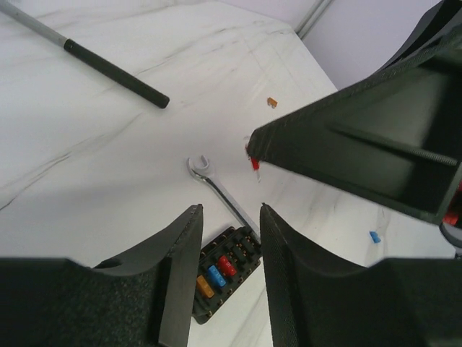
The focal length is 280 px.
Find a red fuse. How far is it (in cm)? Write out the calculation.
Position in the image: (224, 264)
Edge pixels: (219, 258), (232, 275)
Apparent size = √((232 − 219)² + (275 − 258)²) = 21 px
Physical size ≈ 1.8 cm
Distance = focal length × physical size ÷ apparent size = 280 × 1.8 ÷ 21 = 24.0 cm
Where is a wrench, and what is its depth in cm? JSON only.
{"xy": [203, 173], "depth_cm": 34.2}
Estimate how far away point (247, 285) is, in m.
0.30
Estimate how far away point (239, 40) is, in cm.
59.1
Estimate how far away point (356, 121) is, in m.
0.12
